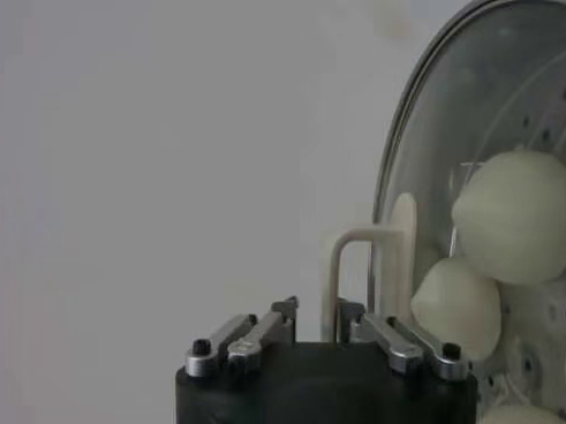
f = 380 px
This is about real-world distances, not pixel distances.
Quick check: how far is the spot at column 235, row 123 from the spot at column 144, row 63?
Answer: about 14.2 cm
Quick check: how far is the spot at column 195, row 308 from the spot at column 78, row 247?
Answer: about 17.3 cm
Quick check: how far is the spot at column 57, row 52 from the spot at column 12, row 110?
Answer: about 9.5 cm
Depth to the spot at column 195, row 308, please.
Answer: about 50.3 cm
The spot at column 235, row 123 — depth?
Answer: about 50.5 cm
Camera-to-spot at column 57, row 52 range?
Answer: about 50.5 cm
